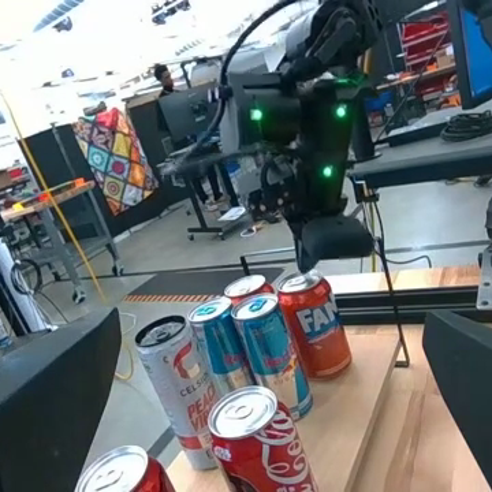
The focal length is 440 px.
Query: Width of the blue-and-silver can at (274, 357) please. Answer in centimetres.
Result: About 4.9 centimetres.
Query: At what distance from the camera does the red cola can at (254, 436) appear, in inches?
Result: About 12.0 inches.
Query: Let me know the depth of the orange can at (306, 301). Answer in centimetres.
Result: About 49.8 centimetres.
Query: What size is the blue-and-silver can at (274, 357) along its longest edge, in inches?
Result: About 5.5 inches.
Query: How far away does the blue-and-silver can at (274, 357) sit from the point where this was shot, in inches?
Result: About 18.0 inches.
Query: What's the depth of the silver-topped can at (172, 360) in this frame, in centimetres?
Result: About 41.5 centimetres.
